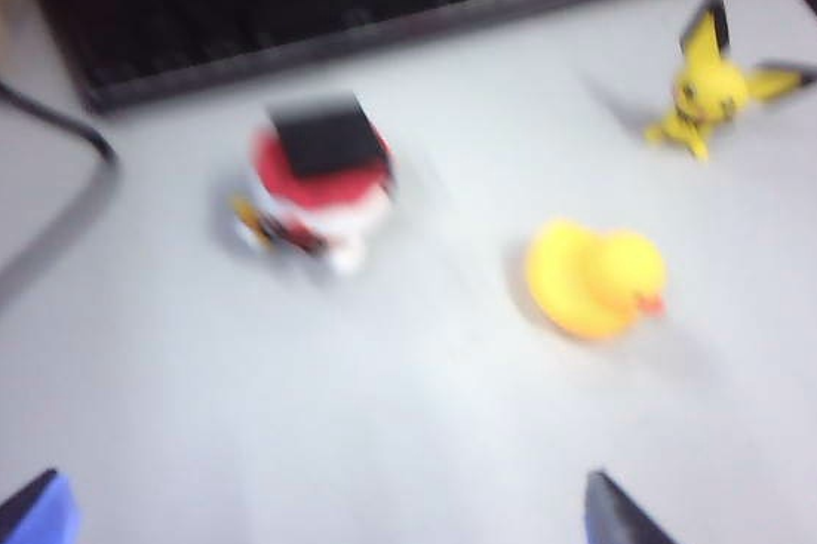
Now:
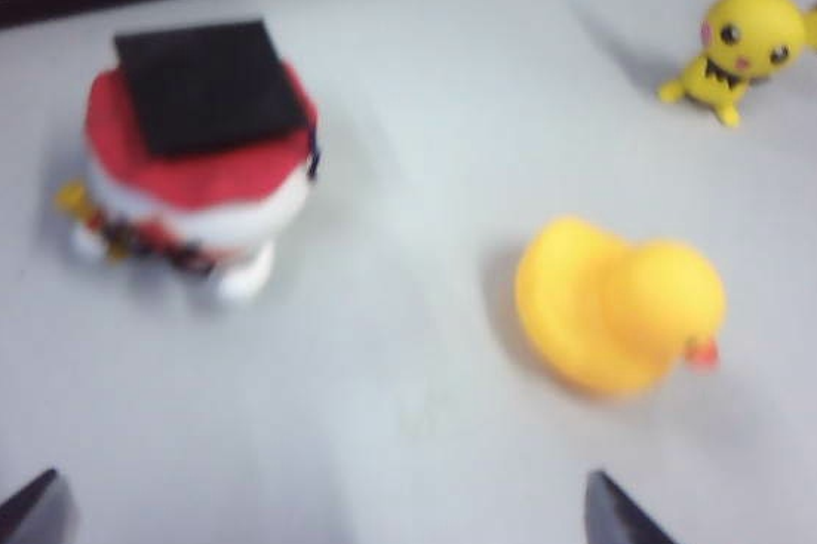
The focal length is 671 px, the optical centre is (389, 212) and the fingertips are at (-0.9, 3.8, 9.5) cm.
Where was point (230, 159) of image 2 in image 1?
[337, 178]
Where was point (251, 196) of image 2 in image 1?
[349, 201]
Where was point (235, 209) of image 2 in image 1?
[339, 209]
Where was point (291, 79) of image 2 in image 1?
[373, 130]
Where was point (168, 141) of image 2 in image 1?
[302, 167]
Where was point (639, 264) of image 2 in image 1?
[605, 247]
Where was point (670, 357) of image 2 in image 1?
[629, 309]
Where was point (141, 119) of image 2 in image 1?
[287, 154]
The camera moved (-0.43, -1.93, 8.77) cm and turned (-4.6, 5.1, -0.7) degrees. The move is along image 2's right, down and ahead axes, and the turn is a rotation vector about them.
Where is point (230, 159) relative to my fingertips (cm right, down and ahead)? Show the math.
Same point in image 1: (337, 178)
Lens distortion: small
Without the rotation = (337, 178) rotated by (4.6, -5.1, 0.7) degrees = (276, 122)
Shift in x = 276 - 230 = 46 px
Pixels from centre = 276 - 389 = -113 px
Depth = (focal length * move right - pixels from centre * move ahead) / shift = (671 * (-0.43) - (-113) * 8.77) / 46 = (-288.53 - (-991.01)) / 46 = 702.48 / 46 = 15.3 cm
Right of the camera = (x - centre x) * depth / focal length = (230 - 389) * 15.3 / 671 = -3.6 cm
Down from the camera = (y - centre y) * depth / focal length = (159 - 212) * 15.3 / 671 = -1.2 cm
Offset = (right, down, depth) - fingertips = (-3.6, -1.2, 15.3) - (-0.9, 3.8, 9.5) = (-2.7, -5.0, 5.8) cm
Between the fingers? no
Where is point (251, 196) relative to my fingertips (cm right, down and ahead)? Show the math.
Same point in image 1: (349, 201)
Lens distortion: small
Without the rotation = (349, 201) rotated by (4.6, -5.1, 0.7) degrees = (289, 146)
Shift in y = 146 - 196 = -50 px
Pixels from centre = 146 - 212 = -66 px
Depth = (focal length * move down - pixels from centre * move ahead) / shift = (671 * (-1.93) - (-66) * 8.77) / (-50) = (-1295.03 - (-578.82)) / (-50) = -716.21 / (-50) = 14.3 cm
Right of the camera = (x - centre x) * depth / focal length = (251 - 389) * 14.3 / 671 = -2.9 cm
Down from the camera = (y - centre y) * depth / focal length = (196 - 212) * 14.3 / 671 = -0.3 cm
Offset = (right, down, depth) - fingertips = (-2.9, -0.3, 14.3) - (-0.9, 3.8, 9.5) = (-2.0, -4.1, 4.8) cm
Between the fingers? no
